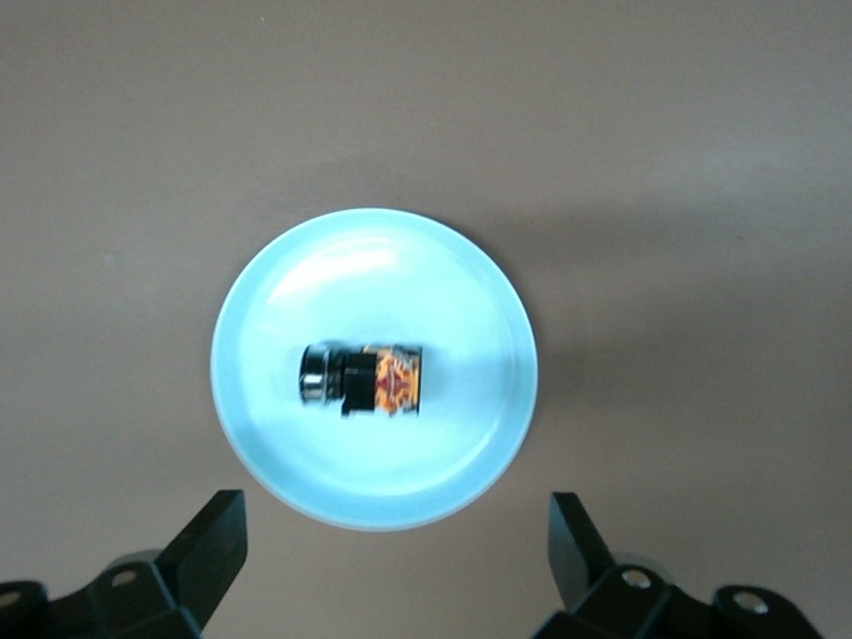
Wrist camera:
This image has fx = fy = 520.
How far do I need to slide sideways to line up with the switch located at <380, 380>?
Answer: Roughly 0.017 metres left for the switch located at <380, 380>.
I'm the arm. In my wrist camera, how far is the switch located at <380, 380> above or below where I'm pointing?
Answer: About 0.022 metres up.
how far do the fingers have to go forward to get to the switch located at <380, 380>
Answer: Around 0.121 metres to go.
